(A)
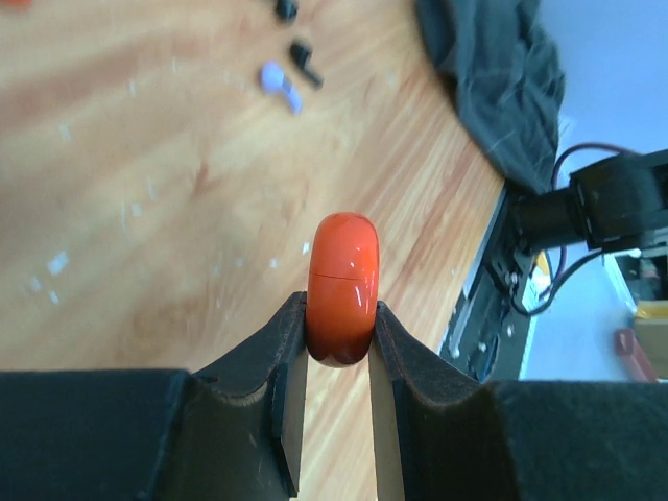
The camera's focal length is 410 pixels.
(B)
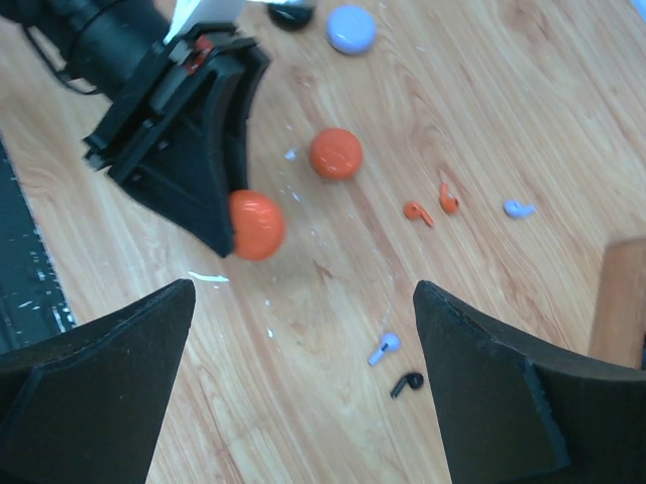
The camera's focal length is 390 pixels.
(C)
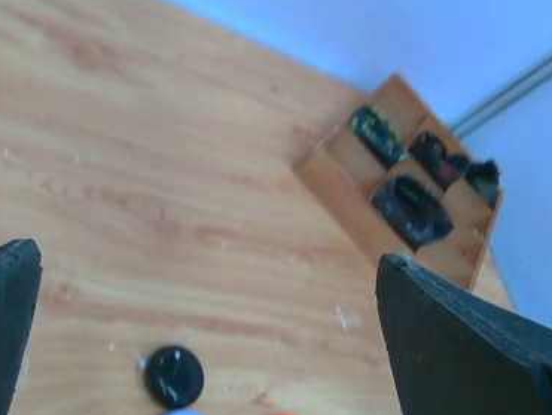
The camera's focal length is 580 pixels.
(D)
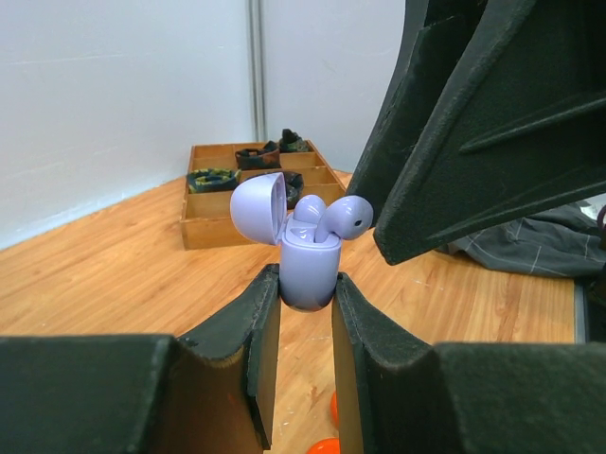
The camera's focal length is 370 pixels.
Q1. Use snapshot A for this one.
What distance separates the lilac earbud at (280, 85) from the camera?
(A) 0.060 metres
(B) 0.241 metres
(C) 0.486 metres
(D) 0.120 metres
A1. B

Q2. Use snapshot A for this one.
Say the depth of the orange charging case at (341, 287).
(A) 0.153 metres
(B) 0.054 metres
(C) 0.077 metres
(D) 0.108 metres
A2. D

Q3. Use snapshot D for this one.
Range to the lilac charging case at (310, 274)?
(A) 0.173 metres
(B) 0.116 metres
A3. B

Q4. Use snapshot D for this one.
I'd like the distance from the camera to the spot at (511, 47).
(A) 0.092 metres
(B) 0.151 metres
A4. A

